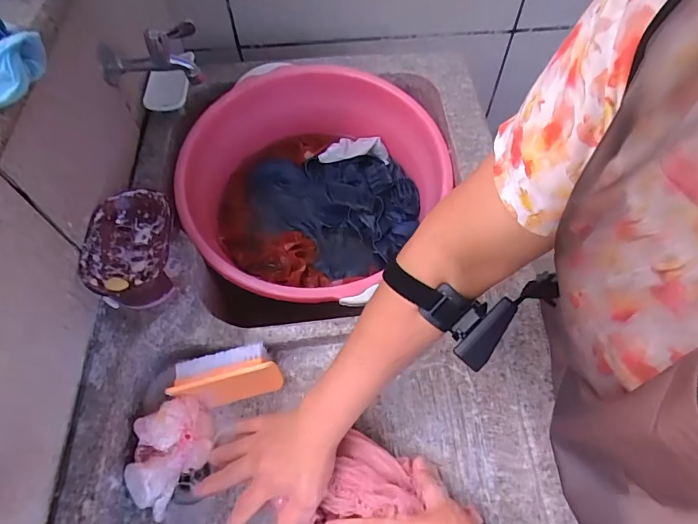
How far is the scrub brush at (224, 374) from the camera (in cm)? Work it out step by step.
Edges: (165, 394), (277, 364)
True size across the view ≈ 14.7 cm
Size in the image = √((277 − 165)² + (394 − 364)²) = 116 px
Focal length ≈ 440 px
Distance = focal length × true size / size in the image = 440 × 14.7 / 116 = 55.8 cm
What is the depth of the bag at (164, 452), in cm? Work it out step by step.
Edges: (201, 403), (130, 495)
True size across the view ≈ 14.2 cm
Size in the image = √((201 − 130)² + (495 − 403)²) = 116 px
Distance = focal length × true size / size in the image = 440 × 14.2 / 116 = 53.9 cm
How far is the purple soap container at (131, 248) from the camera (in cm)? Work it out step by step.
Edges: (135, 188), (135, 308)
True size across the view ≈ 15.5 cm
Size in the image = 308 − 188 = 120 px
Distance = focal length × true size / size in the image = 440 × 15.5 / 120 = 56.8 cm
